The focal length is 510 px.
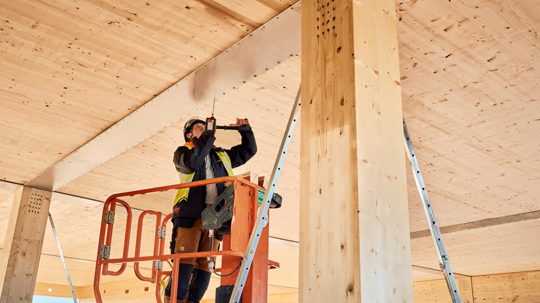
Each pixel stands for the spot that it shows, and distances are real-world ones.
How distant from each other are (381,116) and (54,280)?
53.8ft

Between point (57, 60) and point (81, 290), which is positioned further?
point (81, 290)

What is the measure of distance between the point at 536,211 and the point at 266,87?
5.65m

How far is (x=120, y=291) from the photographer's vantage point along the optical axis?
1627 centimetres

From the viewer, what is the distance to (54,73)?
4674 millimetres

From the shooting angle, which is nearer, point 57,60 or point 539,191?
point 57,60

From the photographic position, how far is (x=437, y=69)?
4510 mm

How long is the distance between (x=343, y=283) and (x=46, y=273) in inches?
591

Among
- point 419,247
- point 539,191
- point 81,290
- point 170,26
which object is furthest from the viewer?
point 81,290

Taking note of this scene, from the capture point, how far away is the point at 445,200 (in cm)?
791

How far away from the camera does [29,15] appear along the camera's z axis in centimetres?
391

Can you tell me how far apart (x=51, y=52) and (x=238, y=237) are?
2.29 metres

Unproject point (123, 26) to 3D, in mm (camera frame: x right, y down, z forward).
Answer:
(-1138, -969, 4002)

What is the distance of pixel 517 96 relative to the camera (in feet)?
15.9

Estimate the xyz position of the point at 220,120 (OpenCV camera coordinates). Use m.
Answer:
(-0.55, -0.34, 5.64)

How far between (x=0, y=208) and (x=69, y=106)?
4.44 meters

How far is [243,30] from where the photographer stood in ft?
13.1

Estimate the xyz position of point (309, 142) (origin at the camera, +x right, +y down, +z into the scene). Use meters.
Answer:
(0.23, -0.05, 2.92)

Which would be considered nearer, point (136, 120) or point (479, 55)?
point (479, 55)

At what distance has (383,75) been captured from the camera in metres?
2.92

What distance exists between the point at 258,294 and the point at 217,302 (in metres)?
0.31

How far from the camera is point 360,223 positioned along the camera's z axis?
247 cm

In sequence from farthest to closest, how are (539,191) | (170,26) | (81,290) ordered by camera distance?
(81,290) → (539,191) → (170,26)
